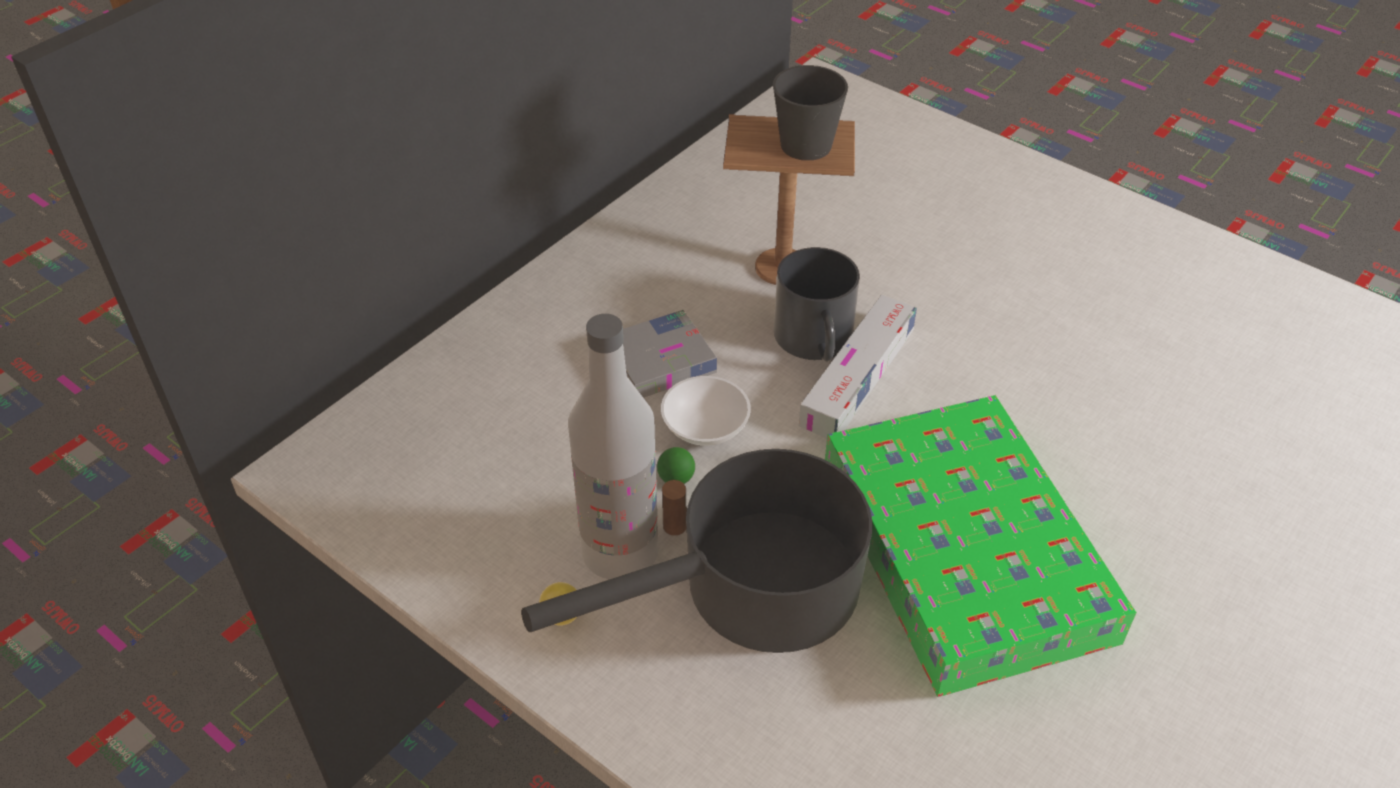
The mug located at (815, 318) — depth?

The mug located at (815, 318) sits about 142 cm away.

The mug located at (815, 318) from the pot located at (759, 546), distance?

That's roughly 28 cm.

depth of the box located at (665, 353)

Around 143 cm.

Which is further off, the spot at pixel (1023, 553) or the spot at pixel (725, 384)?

It's the spot at pixel (725, 384).

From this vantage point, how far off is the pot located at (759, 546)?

Its depth is about 128 cm.

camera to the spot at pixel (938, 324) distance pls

Close to 150 cm.

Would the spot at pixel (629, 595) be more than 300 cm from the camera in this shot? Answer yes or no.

No

